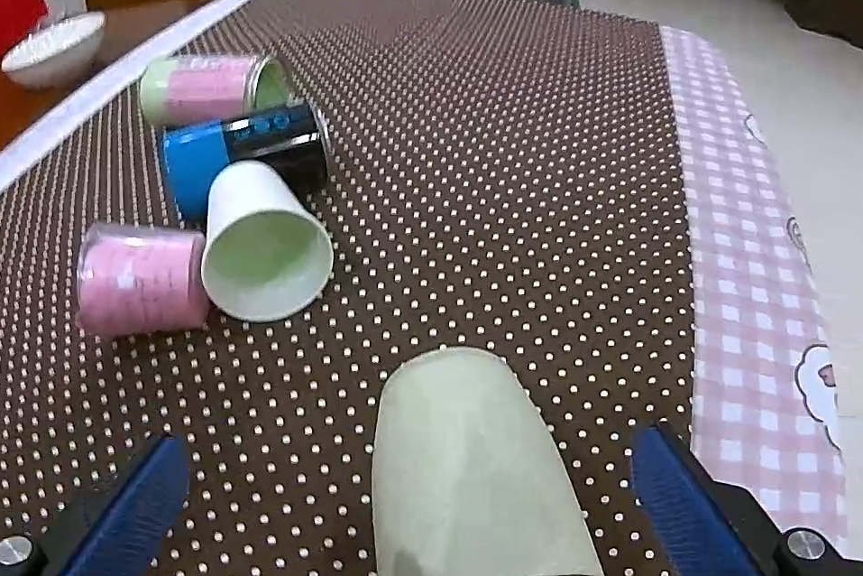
If the camera had to face the white bowl at (58, 53) squarely, which way would it rotate, left or right?
left
If the image were rotated by four quarter turns, would the white cup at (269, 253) sit on the left or right?
left
